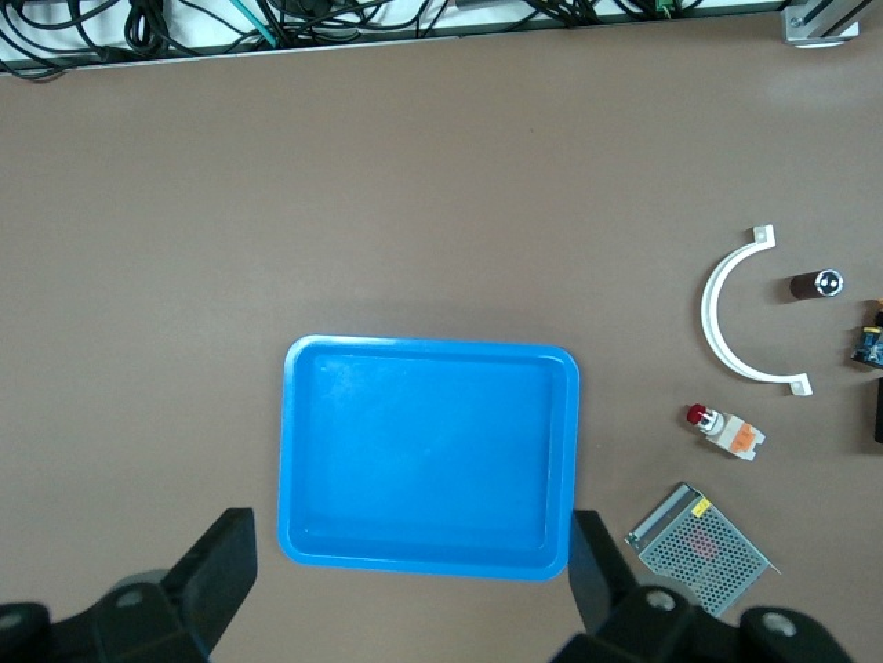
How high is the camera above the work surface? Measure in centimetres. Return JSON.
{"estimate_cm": 63.2}

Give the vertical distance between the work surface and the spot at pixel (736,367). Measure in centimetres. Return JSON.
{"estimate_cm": 1.7}

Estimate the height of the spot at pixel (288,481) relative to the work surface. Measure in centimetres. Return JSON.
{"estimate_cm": 2.6}

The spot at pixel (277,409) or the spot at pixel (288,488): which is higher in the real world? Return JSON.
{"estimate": "spot at pixel (288,488)"}

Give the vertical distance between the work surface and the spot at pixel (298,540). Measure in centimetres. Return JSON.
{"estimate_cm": 1.9}

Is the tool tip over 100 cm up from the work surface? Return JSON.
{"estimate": false}

